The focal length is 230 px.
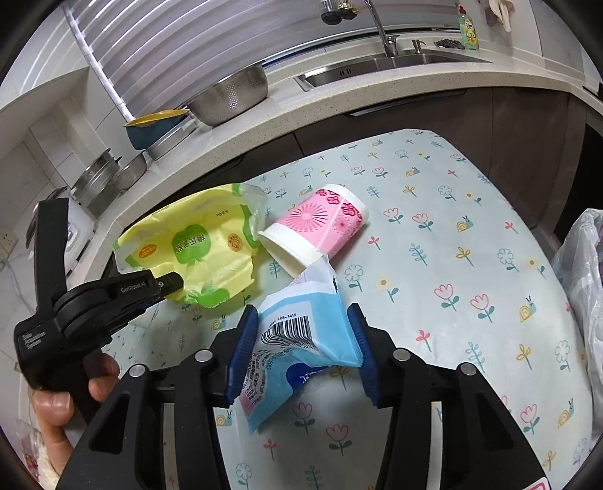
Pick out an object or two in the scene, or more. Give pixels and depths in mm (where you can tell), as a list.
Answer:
- sink [377,68]
- blue-white packet [298,351]: 111 mm
- clear plastic bag [584,271]

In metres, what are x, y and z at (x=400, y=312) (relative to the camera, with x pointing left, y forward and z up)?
(-0.072, 0.159, -0.043)

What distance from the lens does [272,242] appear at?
0.629 ft

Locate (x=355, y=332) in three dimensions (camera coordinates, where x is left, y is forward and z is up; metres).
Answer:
(-0.023, 0.098, -0.035)

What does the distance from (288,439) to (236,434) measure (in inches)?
1.85

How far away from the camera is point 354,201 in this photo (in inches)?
7.96

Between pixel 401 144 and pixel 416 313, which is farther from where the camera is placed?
pixel 401 144

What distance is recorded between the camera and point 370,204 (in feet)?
0.780

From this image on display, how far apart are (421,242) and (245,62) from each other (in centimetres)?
98.3

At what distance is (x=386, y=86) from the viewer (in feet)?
1.088

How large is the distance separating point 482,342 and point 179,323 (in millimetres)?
299

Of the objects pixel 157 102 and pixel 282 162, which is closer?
pixel 282 162

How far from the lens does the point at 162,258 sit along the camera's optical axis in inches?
8.41

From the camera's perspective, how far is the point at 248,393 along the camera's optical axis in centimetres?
13.1

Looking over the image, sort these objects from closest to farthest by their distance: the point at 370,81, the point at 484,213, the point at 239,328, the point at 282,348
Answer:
the point at 239,328
the point at 282,348
the point at 484,213
the point at 370,81

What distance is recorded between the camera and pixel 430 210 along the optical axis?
20.1 cm

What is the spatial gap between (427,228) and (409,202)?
0.041m

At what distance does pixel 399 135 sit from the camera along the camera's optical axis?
0.307 m
